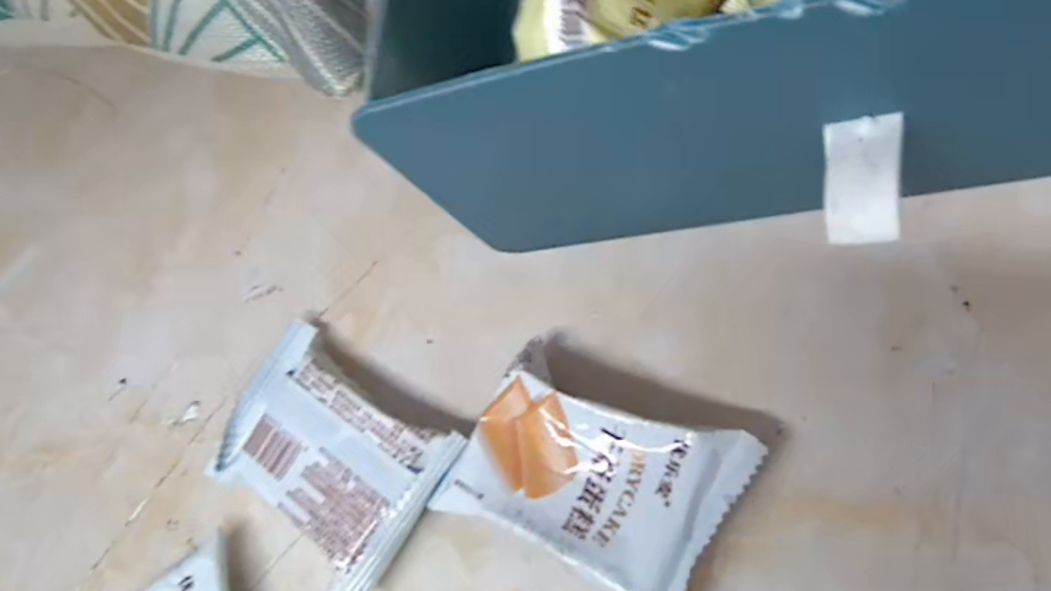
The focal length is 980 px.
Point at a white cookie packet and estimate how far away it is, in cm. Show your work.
Pixel: (604, 484)
Edges: (484, 415), (707, 543)
Size in the image = sqrt((707 - 484)^2 + (543 - 415)^2) = 257 px
Real size ≈ 7.2 cm
Depth = focal length * real size / size in the image = 980 * 7.2 / 257 = 27.5 cm
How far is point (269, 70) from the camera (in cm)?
30.2
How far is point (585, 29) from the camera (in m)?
0.21
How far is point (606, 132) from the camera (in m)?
0.19
